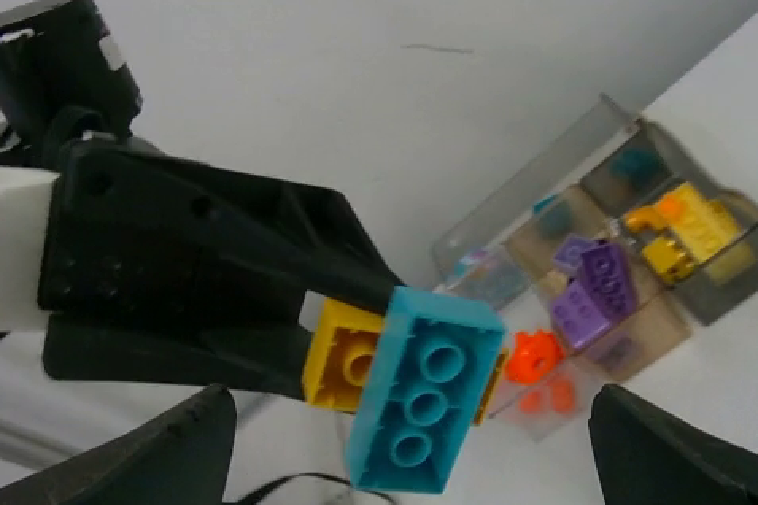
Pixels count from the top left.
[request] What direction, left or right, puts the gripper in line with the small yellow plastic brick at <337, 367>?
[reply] Left.
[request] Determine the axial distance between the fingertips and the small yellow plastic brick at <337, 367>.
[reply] 40 millimetres.
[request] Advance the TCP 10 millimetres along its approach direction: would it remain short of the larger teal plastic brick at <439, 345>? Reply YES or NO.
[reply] YES.
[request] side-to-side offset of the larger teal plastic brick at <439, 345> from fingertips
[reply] Right by 8 millimetres.
